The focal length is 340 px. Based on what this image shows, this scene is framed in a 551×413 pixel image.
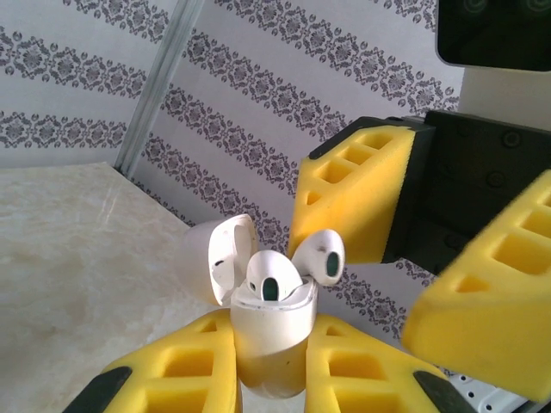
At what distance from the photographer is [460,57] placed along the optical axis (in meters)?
0.124

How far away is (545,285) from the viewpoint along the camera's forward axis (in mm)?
68

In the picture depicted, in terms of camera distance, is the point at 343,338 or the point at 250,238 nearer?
the point at 343,338

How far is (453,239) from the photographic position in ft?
0.462

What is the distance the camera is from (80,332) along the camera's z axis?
412 mm

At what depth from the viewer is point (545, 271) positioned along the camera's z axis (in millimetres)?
75

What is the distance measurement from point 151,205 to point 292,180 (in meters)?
0.320

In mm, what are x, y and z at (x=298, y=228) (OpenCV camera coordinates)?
(8, 6, 99)

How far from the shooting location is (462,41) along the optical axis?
0.121m

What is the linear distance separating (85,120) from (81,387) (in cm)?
55.5

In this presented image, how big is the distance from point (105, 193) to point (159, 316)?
33.4 cm

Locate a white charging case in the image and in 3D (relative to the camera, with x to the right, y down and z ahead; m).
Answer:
(269, 330), at (0.000, 0.027, 0.075)

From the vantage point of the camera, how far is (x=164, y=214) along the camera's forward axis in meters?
0.750

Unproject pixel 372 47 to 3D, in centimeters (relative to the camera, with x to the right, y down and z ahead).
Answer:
(19.5, -30.7, 63.8)

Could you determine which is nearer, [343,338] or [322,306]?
[343,338]

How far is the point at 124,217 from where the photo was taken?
668 mm

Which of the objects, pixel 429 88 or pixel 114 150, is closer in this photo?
pixel 429 88

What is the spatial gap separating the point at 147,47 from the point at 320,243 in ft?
2.619
